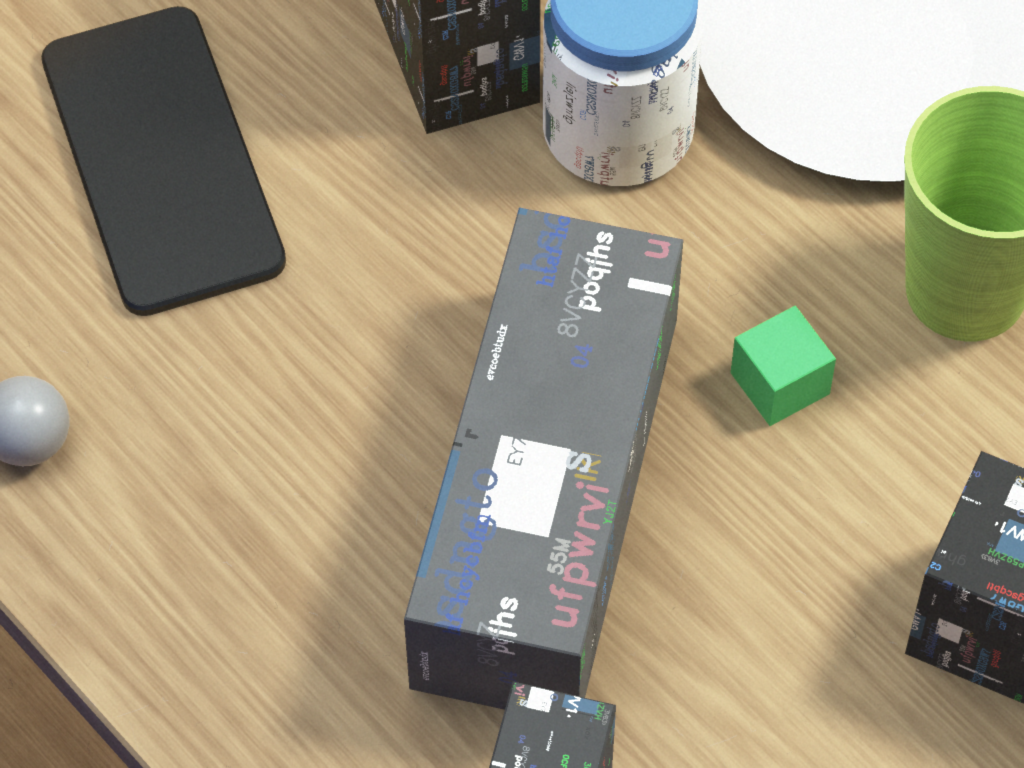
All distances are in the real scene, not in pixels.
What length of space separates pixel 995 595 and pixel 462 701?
0.231 meters

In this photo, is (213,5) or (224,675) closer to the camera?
(224,675)

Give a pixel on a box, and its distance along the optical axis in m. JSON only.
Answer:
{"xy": [544, 462], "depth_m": 1.286}

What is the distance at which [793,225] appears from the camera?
4.684 ft

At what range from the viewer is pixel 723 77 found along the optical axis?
4.756ft

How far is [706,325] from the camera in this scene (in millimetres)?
1401

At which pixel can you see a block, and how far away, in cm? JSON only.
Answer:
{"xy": [782, 365], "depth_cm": 135.3}

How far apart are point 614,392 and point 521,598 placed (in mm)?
104

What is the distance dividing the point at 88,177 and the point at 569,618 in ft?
1.130

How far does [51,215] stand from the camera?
143.2 centimetres

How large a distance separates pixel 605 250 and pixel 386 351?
0.121 meters

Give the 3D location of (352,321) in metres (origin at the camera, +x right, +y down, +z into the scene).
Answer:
(-0.073, -0.028, 1.402)

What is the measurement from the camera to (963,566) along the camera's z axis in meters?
1.252

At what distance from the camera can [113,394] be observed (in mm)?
1384

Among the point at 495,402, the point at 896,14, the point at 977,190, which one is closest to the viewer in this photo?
the point at 495,402

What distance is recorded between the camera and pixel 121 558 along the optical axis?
52.85 inches

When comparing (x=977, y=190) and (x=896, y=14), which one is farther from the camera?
(x=896, y=14)

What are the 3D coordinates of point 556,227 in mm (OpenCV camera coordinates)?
(19, -68, 1344)

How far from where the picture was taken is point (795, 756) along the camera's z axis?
1295 millimetres
